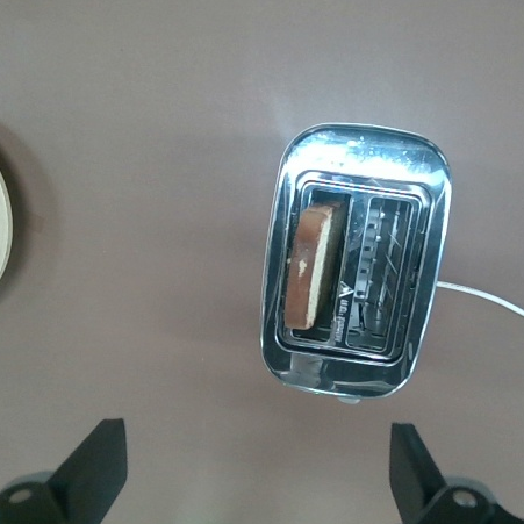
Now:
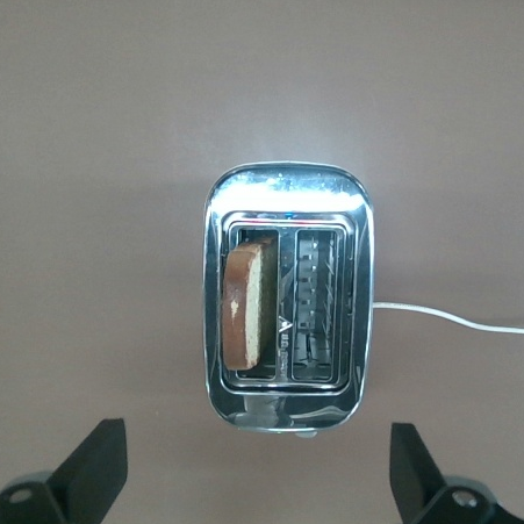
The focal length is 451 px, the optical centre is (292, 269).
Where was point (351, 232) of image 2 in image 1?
[426, 205]
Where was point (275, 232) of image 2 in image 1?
[348, 197]
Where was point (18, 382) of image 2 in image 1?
[77, 313]
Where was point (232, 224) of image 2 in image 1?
[306, 184]
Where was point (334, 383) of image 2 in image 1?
[386, 355]
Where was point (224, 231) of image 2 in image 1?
[297, 190]
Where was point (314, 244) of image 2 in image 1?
[381, 214]
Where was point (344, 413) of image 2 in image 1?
[390, 386]
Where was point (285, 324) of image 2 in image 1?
[346, 290]
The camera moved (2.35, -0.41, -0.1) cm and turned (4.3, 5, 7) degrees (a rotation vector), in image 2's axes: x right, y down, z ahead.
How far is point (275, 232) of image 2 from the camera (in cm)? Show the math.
Same point in image 1: (348, 197)
Lens distortion: small
Without the rotation = (348, 197) rotated by (-4.3, -5, -7) degrees = (301, 228)
Parallax in x = 301 - 275 = 26 px
Pixels from centre = 301 - 292 = 9 px
Depth = (focal length * move right - pixels from centre * move ahead) / parallax = (451 * 2.35 - 9 * (-0.1)) / 26 = (1059.85 - (-0.9)) / 26 = 1060.75 / 26 = 40.8 cm
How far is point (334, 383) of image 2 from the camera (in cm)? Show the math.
Same point in image 1: (386, 355)
Lens distortion: small
Without the rotation = (386, 355) rotated by (-4.3, -5, -7) degrees = (359, 379)
Parallax in x = 359 - 334 = 25 px
Pixels from centre = 359 - 292 = 67 px
Depth = (focal length * move right - pixels from centre * move ahead) / parallax = (451 * 2.35 - 67 * (-0.1)) / 25 = (1059.85 - (-6.7)) / 25 = 1066.55 / 25 = 42.7 cm
